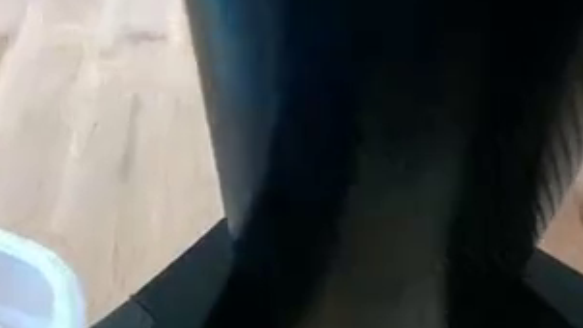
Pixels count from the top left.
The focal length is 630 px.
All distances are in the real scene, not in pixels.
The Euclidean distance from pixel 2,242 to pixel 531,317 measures 22 centimetres.
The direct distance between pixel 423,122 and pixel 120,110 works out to 26 centimetres.
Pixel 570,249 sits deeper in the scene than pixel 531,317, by 16 centimetres.
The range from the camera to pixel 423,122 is 6 centimetres.
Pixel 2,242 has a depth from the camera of 24 centimetres.
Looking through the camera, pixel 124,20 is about 34 centimetres away.
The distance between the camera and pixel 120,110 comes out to 29 centimetres.
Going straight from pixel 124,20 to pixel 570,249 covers 25 centimetres.
